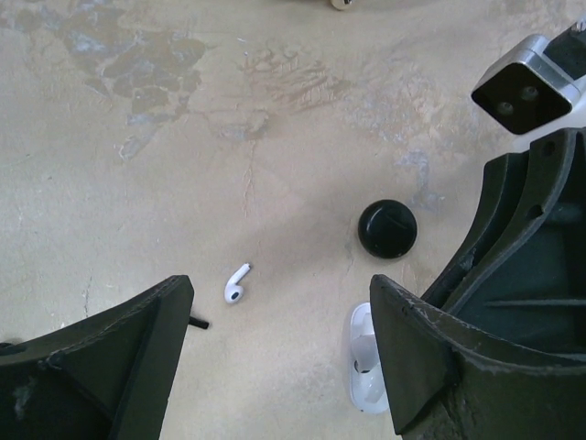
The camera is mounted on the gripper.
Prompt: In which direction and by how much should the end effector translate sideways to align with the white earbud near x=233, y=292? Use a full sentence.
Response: The arm's lateral step to align the jaws with the white earbud near x=233, y=292 is 39 mm left.

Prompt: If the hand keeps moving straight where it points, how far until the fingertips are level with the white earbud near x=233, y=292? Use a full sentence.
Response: The approach-axis offset between the TCP and the white earbud near x=233, y=292 is 59 mm.

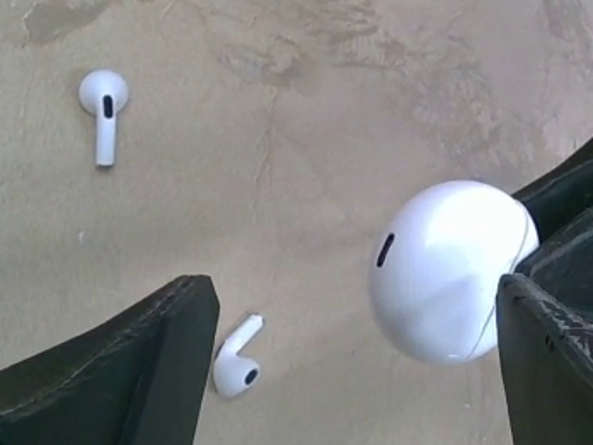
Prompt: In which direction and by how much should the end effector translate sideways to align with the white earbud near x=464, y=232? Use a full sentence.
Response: The arm's lateral step to align the jaws with the white earbud near x=464, y=232 is 27 mm right.

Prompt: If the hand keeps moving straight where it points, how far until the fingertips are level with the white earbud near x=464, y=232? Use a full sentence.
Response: The approach-axis offset between the TCP and the white earbud near x=464, y=232 is 19 mm.

